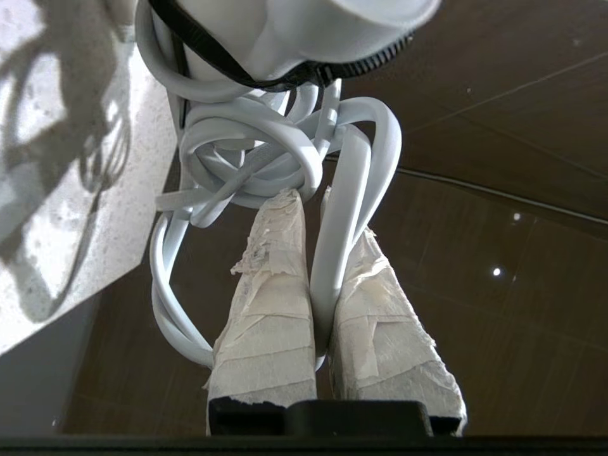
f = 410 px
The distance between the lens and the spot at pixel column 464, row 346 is 1.041 metres.
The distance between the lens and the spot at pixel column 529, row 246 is 1.059 metres.
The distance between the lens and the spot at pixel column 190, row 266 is 0.923 metres.
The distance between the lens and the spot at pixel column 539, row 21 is 0.338 metres.
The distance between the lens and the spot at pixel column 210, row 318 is 0.941 metres.
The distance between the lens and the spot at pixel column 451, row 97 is 0.521 metres.
